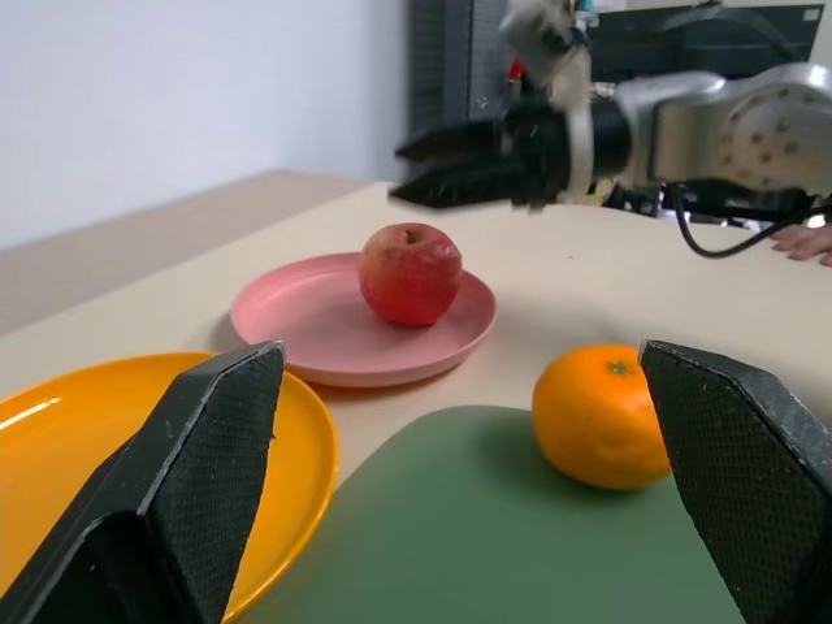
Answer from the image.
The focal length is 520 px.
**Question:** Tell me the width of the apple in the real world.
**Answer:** About 7.3 cm.

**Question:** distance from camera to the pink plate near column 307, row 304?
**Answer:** About 40.5 cm.

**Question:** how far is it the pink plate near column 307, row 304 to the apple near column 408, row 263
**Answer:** About 10.0 cm.

